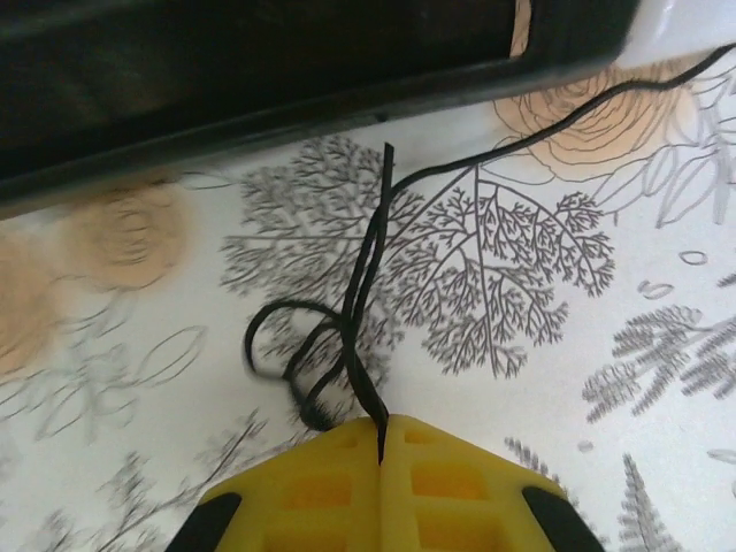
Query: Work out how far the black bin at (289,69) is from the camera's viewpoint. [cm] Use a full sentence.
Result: The estimated depth of the black bin at (289,69) from the camera is 6.0 centimetres.
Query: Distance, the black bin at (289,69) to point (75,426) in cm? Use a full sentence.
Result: The black bin at (289,69) and point (75,426) sit about 10.1 centimetres from each other.
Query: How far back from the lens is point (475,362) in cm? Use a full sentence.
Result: Relative to the camera, point (475,362) sits at a depth of 10.2 centimetres.
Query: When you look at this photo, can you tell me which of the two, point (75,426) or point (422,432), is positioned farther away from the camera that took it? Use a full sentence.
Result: Of point (75,426) and point (422,432), the one farther from the camera is point (75,426).
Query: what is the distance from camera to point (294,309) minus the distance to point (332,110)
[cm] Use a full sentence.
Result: Relative to the camera, point (294,309) is deeper than point (332,110) by 3.8 centimetres.
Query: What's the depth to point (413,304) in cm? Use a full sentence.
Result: Point (413,304) has a depth from the camera of 10.1 centimetres.
